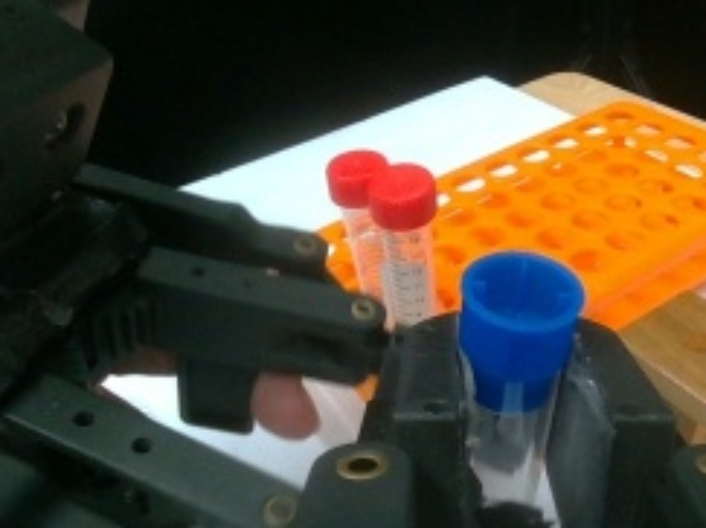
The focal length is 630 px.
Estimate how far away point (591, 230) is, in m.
0.292
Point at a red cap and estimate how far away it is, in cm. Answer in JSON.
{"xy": [399, 192], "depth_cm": 18.5}
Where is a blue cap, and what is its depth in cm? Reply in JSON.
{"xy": [524, 294], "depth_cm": 7.9}
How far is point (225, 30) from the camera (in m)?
0.926
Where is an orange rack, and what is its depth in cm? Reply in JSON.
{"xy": [631, 195], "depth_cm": 31.0}
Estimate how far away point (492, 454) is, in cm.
8.3
